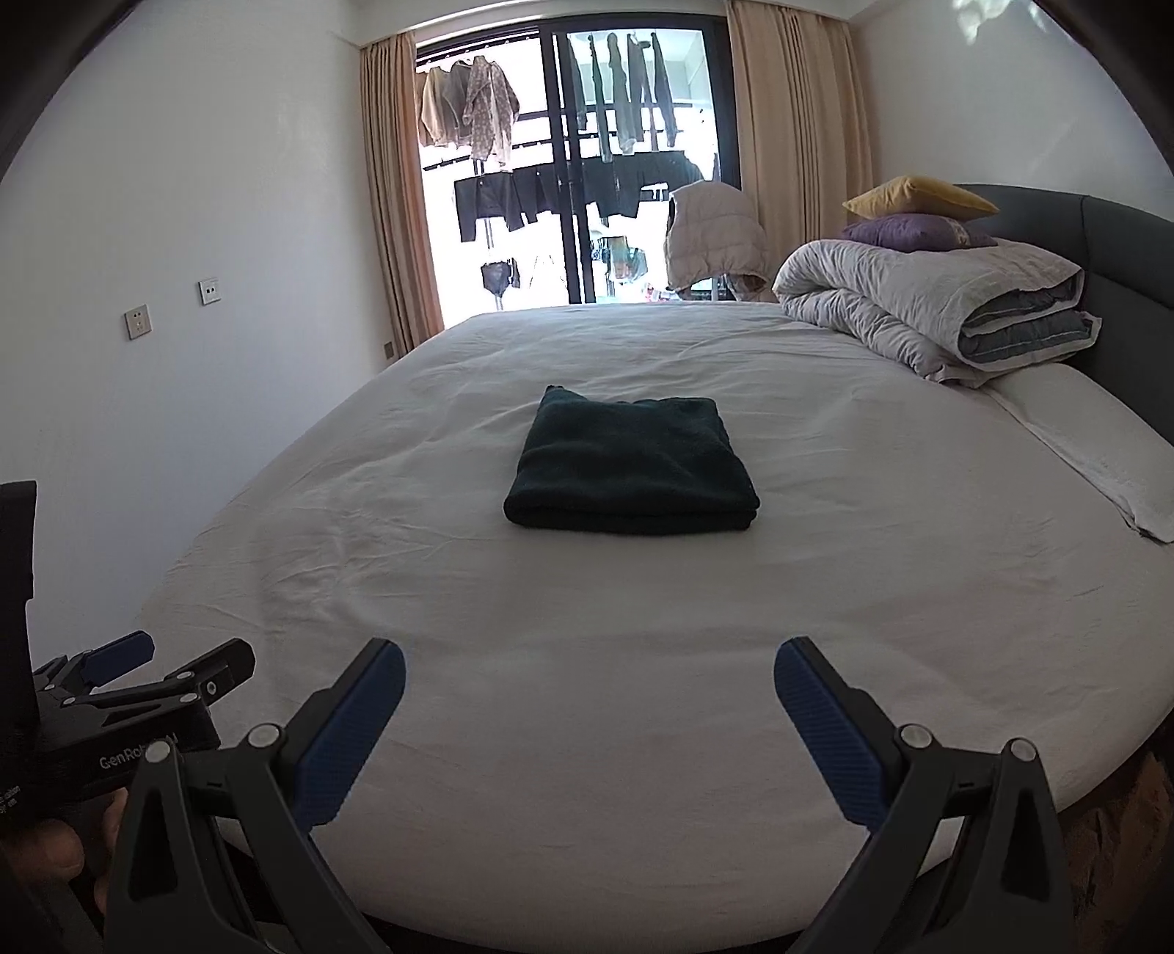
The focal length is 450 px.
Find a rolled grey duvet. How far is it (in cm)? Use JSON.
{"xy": [939, 309], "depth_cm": 63.8}
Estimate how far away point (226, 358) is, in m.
1.040
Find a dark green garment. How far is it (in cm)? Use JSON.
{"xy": [629, 462], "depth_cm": 47.9}
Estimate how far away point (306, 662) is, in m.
0.326
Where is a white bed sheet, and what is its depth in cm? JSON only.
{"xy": [587, 623], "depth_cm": 35.1}
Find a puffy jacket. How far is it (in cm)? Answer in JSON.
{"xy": [715, 241], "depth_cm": 178.9}
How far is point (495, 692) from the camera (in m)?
0.303
